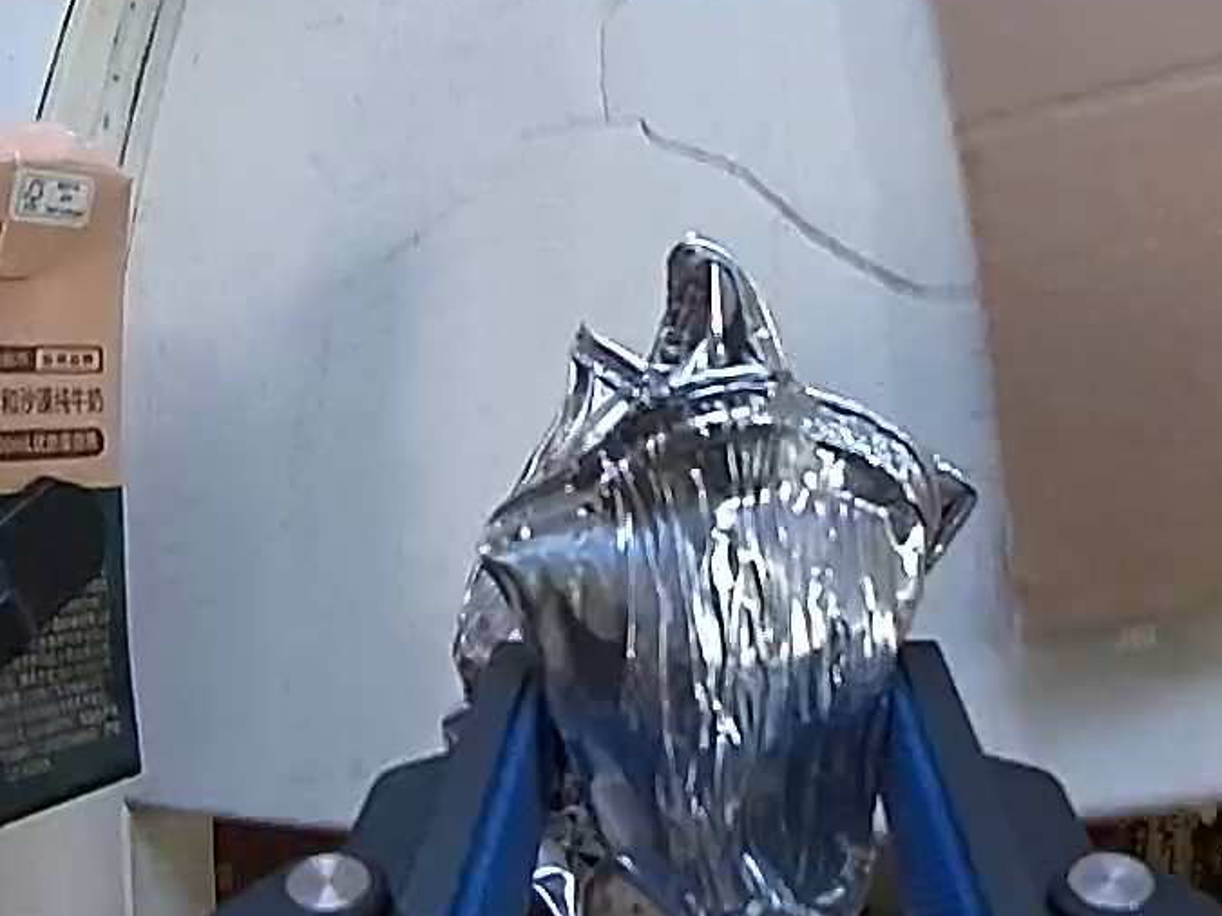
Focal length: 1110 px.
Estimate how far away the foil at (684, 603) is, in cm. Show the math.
True size ≈ 4.6 cm
Edges: (480, 548), (894, 661)
Size in pixels = √((894 − 480)² + (661 − 548)²) = 429 px
Depth = focal length × true size / size in pixels = 1110 × 4.6 / 429 = 11.9 cm
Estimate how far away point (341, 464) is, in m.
0.292
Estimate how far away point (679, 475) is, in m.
0.117
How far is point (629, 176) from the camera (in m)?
0.270
